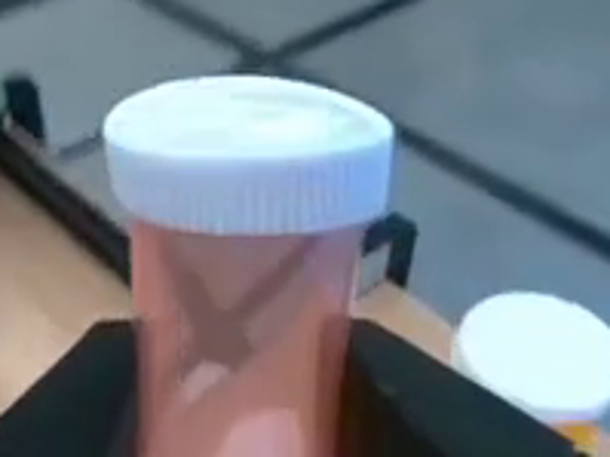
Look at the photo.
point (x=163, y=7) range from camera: 9 feet
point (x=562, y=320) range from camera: 1 foot
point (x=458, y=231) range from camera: 6 feet
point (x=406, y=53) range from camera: 8 feet
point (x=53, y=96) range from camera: 7 feet
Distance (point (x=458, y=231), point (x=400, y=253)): 5 feet
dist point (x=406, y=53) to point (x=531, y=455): 8 feet
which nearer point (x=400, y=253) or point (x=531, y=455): Point (x=531, y=455)
